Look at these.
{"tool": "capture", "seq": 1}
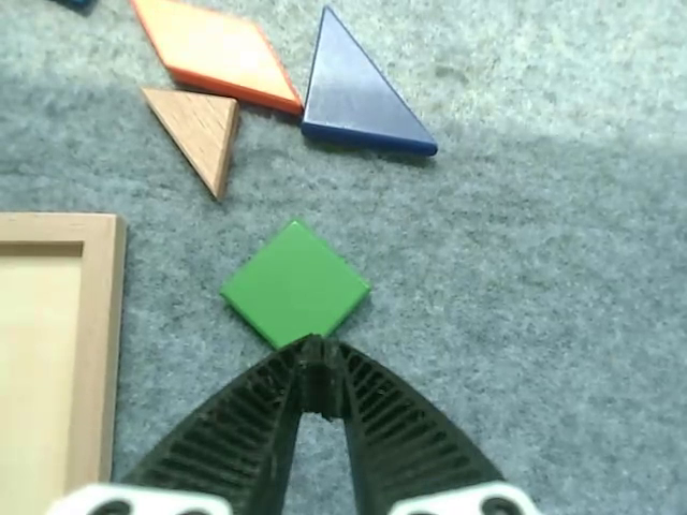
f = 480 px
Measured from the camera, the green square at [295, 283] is 157 mm away.
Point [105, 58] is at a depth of 176 mm.
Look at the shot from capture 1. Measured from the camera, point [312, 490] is 156 mm away.
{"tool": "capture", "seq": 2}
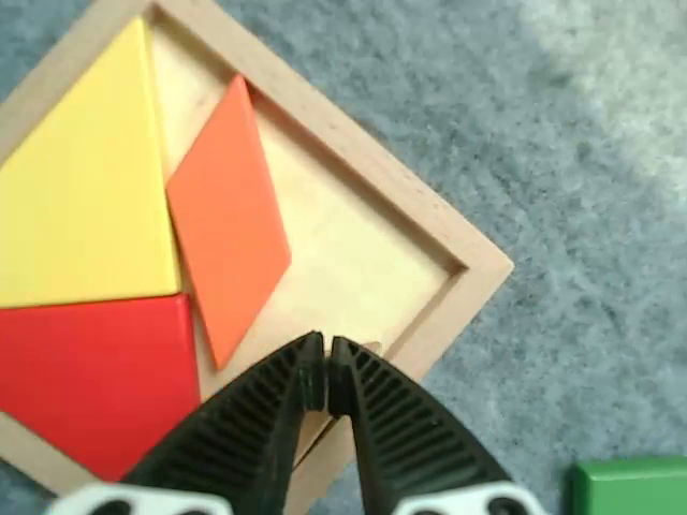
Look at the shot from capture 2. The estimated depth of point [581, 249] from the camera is 140 mm.
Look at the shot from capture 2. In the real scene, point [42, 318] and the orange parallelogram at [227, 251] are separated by 46 mm, point to point.
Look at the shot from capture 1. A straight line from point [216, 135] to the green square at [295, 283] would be 58 mm long.
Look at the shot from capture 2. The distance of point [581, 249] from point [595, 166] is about 24 mm.
